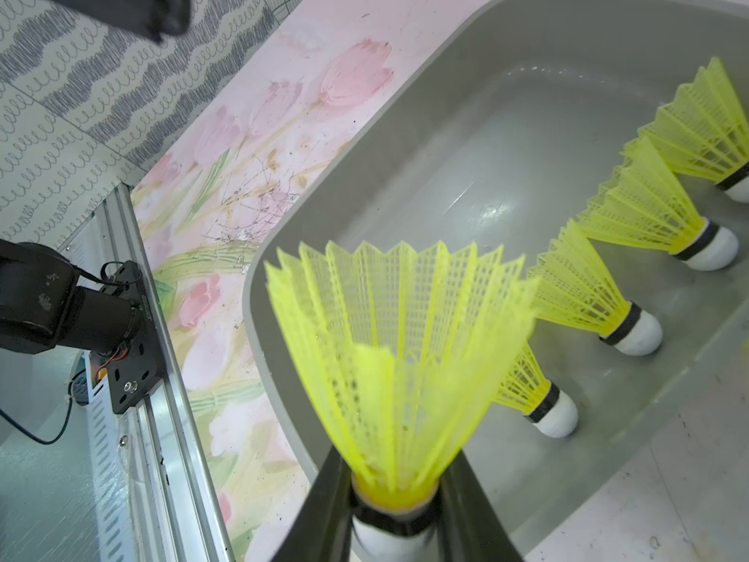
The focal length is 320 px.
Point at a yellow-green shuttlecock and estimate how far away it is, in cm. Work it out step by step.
Pixel: (579, 299)
Edges: (543, 253), (626, 353)
Span in pixels = √((626 - 543)² + (353 - 253)²) = 130 px
True span ≈ 7.3 cm
Depth = focal length · true span / span in pixels = 320 · 7.3 / 130 = 18.0 cm
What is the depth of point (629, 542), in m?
0.17
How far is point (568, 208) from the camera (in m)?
0.24
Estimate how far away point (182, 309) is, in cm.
37.6
